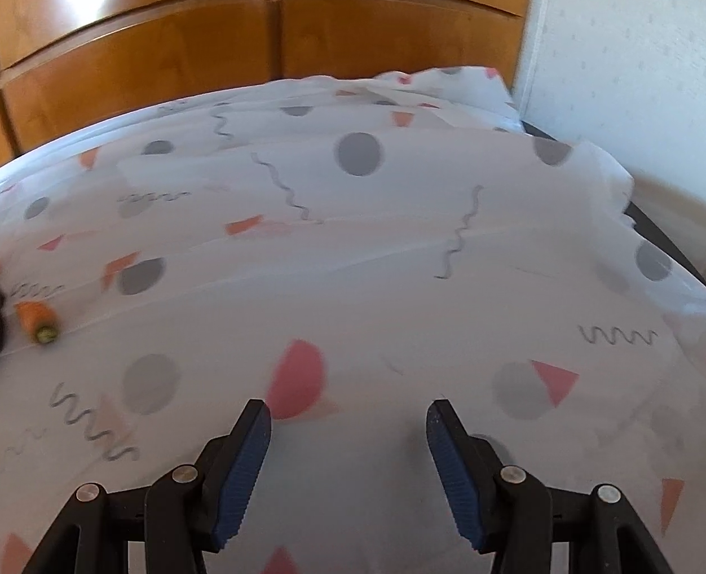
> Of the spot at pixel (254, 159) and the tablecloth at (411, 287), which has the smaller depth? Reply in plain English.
Pretty sure it's the tablecloth at (411, 287).
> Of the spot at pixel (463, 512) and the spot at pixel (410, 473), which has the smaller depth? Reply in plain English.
Pretty sure it's the spot at pixel (463, 512).
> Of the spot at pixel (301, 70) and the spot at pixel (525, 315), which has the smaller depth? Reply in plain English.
Pretty sure it's the spot at pixel (525, 315).
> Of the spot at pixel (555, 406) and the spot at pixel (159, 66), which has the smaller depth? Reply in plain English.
Pretty sure it's the spot at pixel (555, 406).
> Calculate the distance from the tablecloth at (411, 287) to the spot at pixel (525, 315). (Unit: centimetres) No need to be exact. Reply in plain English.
Estimated: 6 centimeters.
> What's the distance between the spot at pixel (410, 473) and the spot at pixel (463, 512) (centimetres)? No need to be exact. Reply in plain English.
Best guess: 4 centimeters.
